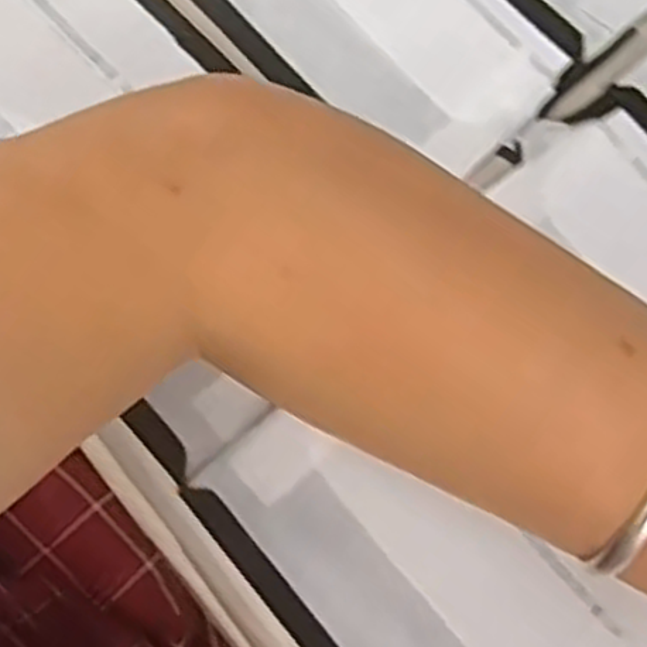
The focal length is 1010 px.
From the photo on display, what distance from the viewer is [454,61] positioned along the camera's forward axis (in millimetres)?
355

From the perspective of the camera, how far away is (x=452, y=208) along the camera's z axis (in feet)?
0.759

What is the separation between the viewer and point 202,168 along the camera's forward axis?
0.725 feet

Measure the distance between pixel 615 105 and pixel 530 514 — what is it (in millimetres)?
176

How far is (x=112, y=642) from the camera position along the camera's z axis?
1.532 ft

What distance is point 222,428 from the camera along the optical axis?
32.0 cm

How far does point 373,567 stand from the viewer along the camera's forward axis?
320 mm

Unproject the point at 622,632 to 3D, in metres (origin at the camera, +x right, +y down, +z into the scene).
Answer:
(0.086, 0.090, 0.329)

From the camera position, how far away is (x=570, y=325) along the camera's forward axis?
0.752ft

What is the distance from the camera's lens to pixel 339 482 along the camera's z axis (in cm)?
32.3

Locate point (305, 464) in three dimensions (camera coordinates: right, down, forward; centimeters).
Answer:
(-0.7, 4.3, 32.2)

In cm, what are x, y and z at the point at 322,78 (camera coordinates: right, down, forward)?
(-0.1, -8.6, 35.1)

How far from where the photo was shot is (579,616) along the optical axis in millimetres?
331
